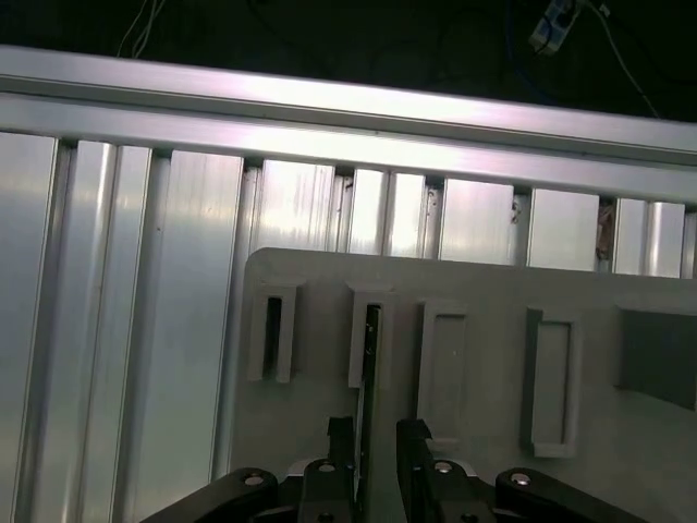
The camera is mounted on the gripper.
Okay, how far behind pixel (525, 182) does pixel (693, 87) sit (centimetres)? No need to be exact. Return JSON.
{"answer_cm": 88}
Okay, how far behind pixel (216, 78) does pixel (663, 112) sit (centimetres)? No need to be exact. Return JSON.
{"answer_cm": 88}
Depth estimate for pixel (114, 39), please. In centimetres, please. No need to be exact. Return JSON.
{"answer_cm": 101}
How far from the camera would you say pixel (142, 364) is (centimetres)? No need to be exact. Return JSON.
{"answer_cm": 18}
